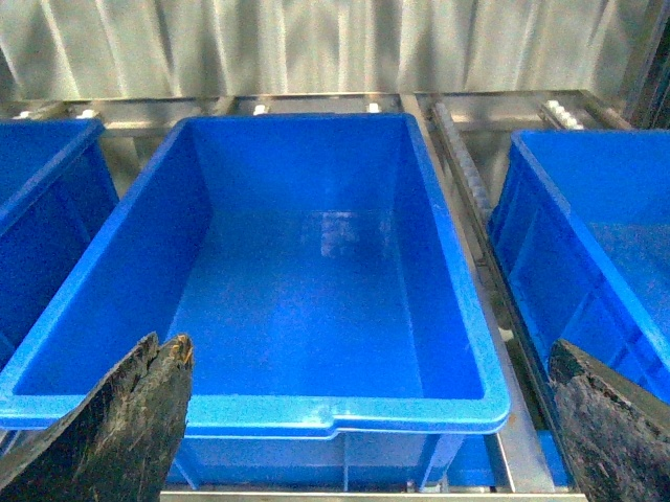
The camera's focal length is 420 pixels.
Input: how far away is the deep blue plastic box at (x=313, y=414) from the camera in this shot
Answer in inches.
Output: 10.4
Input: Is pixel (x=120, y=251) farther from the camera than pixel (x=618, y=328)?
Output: Yes
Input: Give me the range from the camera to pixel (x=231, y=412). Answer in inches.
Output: 10.5
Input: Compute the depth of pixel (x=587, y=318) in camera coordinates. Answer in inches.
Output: 15.7
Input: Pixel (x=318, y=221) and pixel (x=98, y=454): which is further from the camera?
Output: pixel (x=318, y=221)
